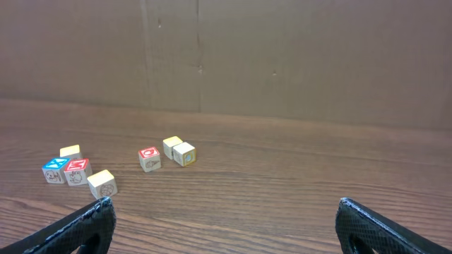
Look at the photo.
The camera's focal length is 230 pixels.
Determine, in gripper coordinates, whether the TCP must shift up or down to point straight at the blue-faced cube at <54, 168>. down
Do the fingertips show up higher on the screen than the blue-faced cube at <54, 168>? no
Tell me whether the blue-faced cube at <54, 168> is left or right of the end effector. left
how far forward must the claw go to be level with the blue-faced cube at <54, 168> 22.8 cm
